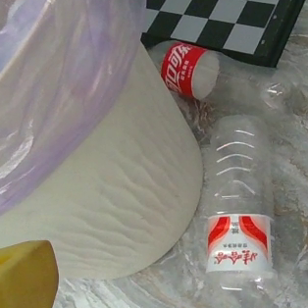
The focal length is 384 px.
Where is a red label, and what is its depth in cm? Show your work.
Position in the image: (188, 69)
Endpoints: (162, 64), (217, 79)
Apparent span = sqrt((217 - 162)^2 + (79 - 64)^2) = 57 px
True span ≈ 6.8 cm
Distance = focal length * true span / apparent span = 384 * 6.8 / 57 = 45.8 cm
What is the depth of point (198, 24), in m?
0.50
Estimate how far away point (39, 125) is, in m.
0.18
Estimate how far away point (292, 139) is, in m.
0.43
